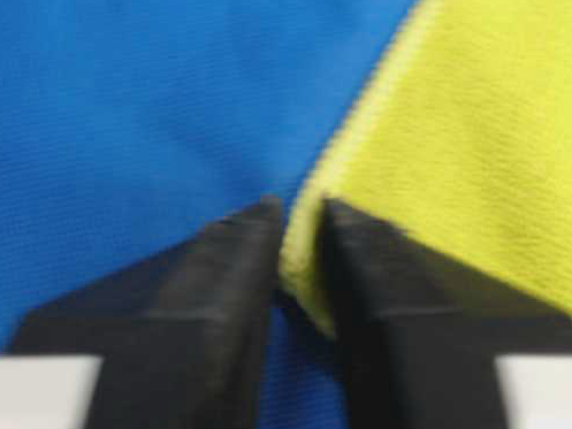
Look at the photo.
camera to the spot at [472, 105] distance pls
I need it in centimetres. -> 18.2 centimetres
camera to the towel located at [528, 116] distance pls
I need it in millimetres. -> 178 millimetres
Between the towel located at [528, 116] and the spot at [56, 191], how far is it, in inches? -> 4.5 inches
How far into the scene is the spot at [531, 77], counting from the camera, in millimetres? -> 176 millimetres
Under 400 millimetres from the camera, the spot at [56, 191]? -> yes
